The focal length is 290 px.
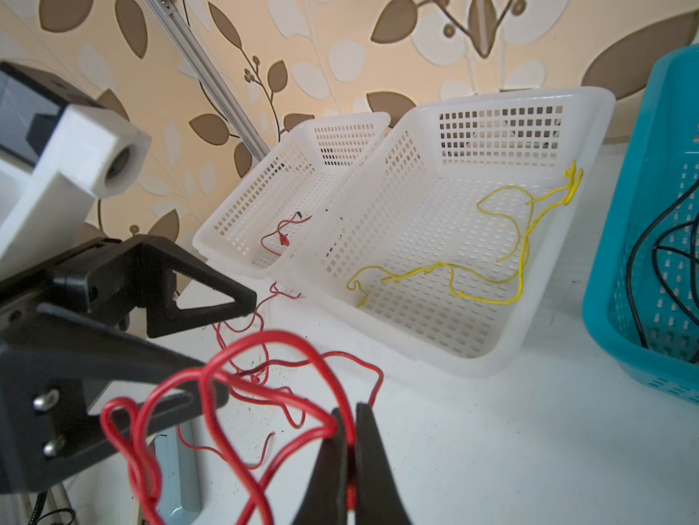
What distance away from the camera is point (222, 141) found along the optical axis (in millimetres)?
755

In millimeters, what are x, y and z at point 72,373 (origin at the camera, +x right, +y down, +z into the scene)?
(-102, 38, 110)

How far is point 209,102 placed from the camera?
71.7cm

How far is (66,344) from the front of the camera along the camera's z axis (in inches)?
4.29

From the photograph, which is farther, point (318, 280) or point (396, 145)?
point (396, 145)

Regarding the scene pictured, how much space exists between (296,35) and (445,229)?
0.429 m

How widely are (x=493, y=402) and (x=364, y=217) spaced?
0.263 m

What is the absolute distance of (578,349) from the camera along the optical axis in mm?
280

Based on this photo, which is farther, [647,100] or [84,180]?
[647,100]

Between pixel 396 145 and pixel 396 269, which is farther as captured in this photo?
pixel 396 145

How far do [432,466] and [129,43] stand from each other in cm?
83.9

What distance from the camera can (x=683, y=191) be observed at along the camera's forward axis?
31.9 centimetres

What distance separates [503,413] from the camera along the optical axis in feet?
0.910

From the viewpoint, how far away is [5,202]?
0.407 ft

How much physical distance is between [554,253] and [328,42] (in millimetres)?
497

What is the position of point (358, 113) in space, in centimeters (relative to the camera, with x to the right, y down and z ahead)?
(1.7, -26.3, 54.6)

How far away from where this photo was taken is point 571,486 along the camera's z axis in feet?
0.761

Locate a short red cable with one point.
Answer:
(283, 236)
